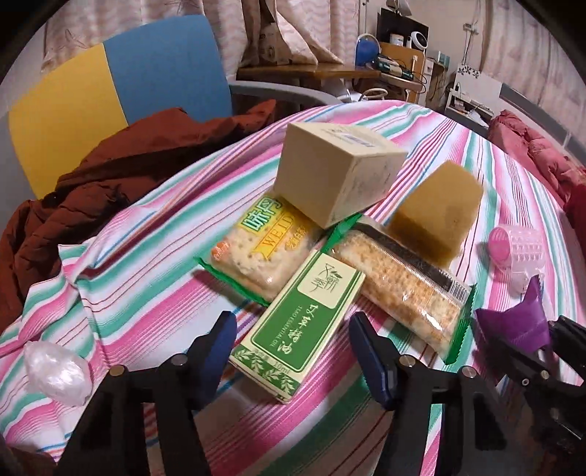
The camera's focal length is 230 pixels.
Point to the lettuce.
I can't tell, because I don't see any lettuce.
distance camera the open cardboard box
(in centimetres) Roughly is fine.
The camera can't see the open cardboard box from here.
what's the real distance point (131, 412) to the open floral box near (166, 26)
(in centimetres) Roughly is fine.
I don't see an open floral box.
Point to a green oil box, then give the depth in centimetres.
(300, 326), 9 cm
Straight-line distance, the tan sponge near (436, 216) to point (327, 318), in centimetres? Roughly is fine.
9 cm.
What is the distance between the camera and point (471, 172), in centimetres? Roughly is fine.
23 cm.
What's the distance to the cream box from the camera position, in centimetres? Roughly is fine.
11 cm.
